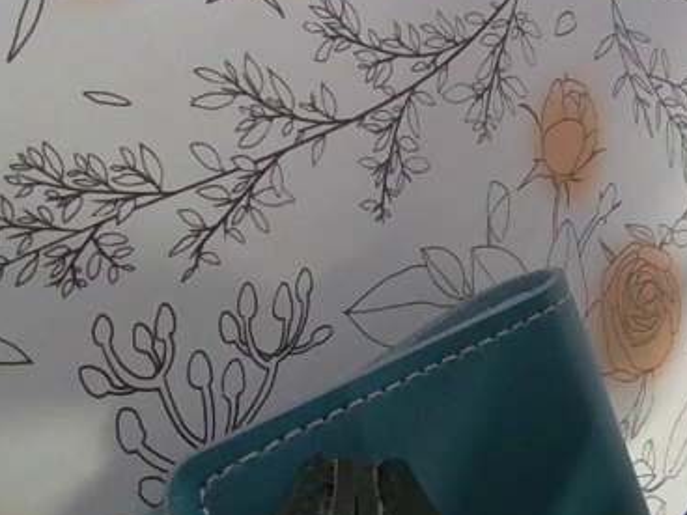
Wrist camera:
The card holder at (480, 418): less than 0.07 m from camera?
no
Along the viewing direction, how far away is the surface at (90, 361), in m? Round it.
approx. 0.10 m
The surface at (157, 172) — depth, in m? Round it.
approx. 0.10 m
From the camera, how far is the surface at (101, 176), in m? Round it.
approx. 0.10 m
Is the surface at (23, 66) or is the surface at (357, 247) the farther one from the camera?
the surface at (357, 247)
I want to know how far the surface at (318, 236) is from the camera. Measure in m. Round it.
approx. 0.12 m
